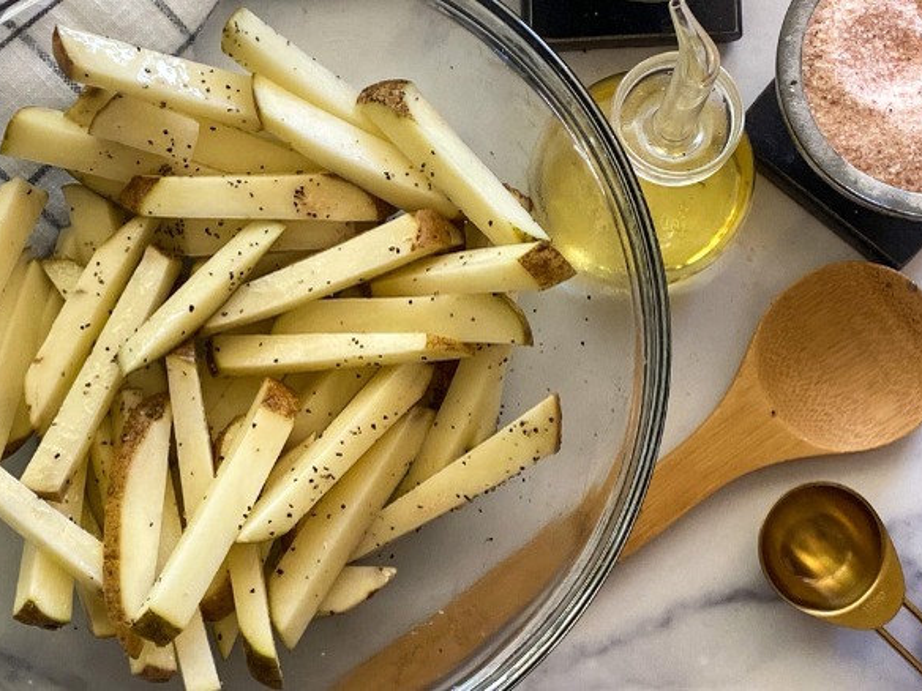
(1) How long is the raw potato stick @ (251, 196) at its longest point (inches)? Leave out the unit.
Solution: 3
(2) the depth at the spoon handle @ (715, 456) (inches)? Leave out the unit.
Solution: 23
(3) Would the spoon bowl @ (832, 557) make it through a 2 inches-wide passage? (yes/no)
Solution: Yes.
